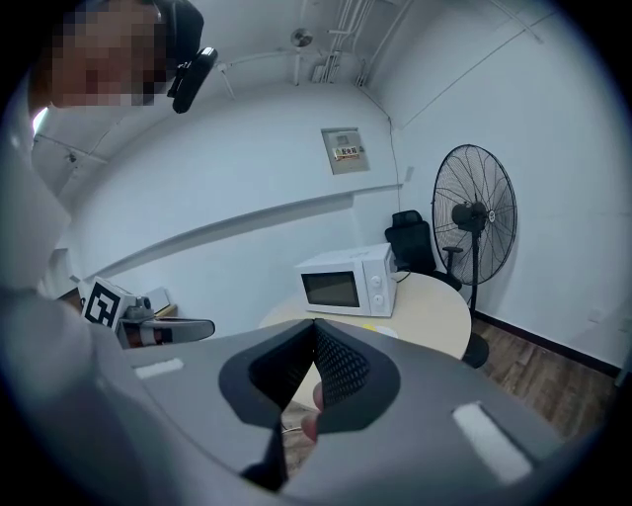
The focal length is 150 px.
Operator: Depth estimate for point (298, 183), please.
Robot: 140 cm
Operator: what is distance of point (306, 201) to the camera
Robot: 150 cm
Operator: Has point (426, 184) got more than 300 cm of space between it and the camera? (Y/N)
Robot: N
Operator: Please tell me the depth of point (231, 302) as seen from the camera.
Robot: 154 cm
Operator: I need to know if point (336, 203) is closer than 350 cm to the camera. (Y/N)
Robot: Y
